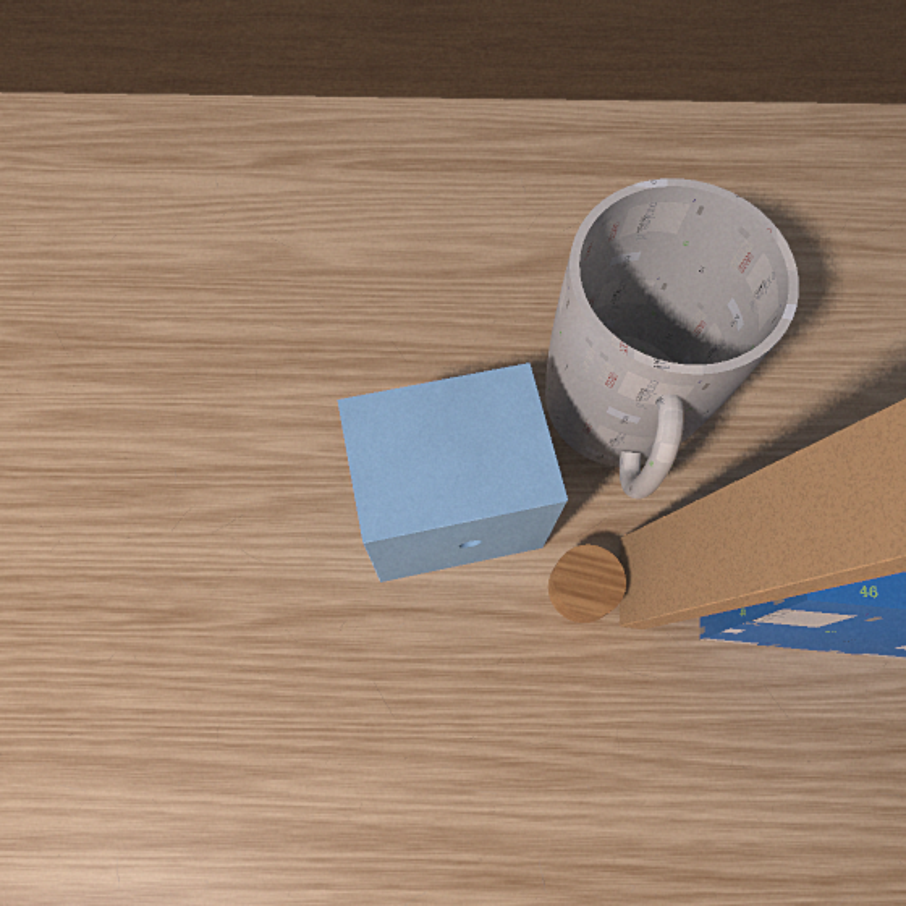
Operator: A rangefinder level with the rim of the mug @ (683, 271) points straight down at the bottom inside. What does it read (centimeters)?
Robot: 12
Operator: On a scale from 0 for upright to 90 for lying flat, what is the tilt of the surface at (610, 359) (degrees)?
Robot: 0
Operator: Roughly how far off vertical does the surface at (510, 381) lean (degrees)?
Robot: 90
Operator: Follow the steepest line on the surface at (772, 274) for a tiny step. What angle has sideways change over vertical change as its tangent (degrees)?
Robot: 0
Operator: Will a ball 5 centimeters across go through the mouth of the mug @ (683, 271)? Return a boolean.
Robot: True
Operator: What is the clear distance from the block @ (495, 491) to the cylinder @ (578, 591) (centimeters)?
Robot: 1
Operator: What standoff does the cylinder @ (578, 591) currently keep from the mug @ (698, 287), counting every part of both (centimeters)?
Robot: 3
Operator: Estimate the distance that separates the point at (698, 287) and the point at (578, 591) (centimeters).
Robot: 16
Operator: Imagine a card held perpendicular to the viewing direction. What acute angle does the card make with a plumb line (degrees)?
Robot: 70
